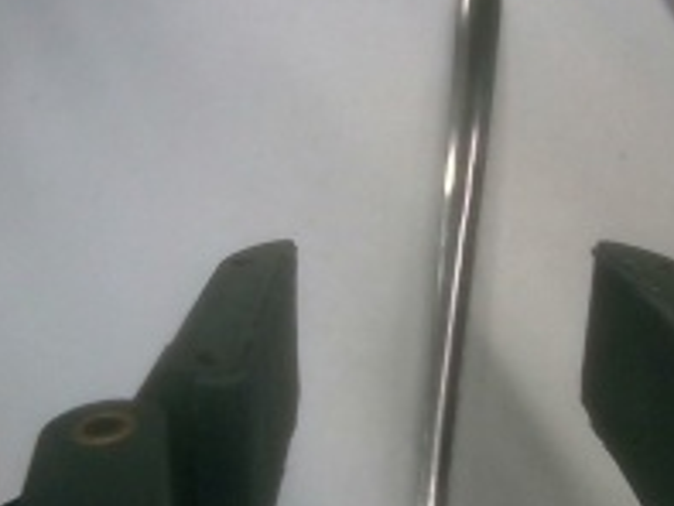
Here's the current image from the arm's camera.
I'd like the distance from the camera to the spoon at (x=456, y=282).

The distance between the lens and the spoon at (x=456, y=282) is 14.6 centimetres.

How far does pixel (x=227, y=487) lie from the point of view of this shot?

Pixel (x=227, y=487) has a depth from the camera of 7.2 centimetres.

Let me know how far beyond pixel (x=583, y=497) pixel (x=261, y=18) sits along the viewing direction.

The front-to-back separation from pixel (x=583, y=497) back to pixel (x=261, y=18) is 5.6 centimetres.

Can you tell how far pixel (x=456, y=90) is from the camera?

Measured from the camera, pixel (x=456, y=90) is 16.4 centimetres away.

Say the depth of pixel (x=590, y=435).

The photo places pixel (x=590, y=435) at a depth of 13.1 centimetres.

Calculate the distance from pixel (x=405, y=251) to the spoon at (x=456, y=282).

As the crow flies, pixel (x=405, y=251) to the spoon at (x=456, y=282) is 1.3 centimetres.

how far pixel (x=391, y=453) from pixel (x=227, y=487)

Pixel (x=227, y=487) lies at a distance from pixel (x=391, y=453) of about 6.9 centimetres.

